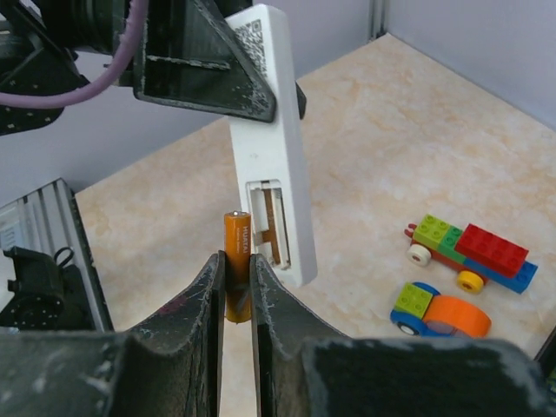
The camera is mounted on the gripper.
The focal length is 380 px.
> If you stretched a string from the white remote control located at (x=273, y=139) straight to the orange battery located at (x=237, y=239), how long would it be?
~7.2cm
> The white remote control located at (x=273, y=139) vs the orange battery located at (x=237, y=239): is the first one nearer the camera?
nope
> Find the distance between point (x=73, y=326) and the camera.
46.7cm or so.
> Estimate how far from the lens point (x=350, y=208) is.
Somewhere near 56.4cm.
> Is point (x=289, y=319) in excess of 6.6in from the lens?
nope
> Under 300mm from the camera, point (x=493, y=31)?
nope
